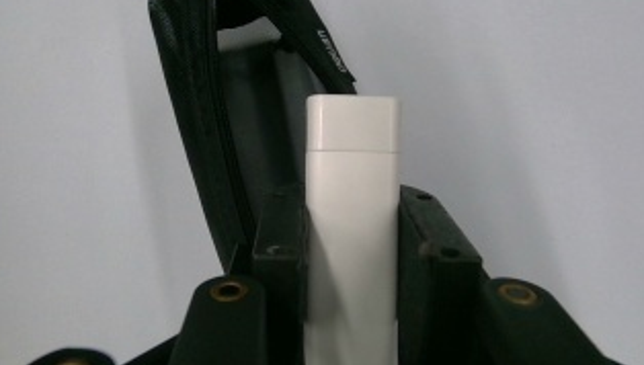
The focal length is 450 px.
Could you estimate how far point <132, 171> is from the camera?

20.9 centimetres

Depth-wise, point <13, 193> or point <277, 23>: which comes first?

point <277, 23>

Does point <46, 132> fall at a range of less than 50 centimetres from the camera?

yep

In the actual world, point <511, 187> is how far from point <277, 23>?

13.4 centimetres

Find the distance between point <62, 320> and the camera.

19.2 centimetres

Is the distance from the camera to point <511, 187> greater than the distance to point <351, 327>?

yep

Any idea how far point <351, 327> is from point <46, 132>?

19.3 centimetres

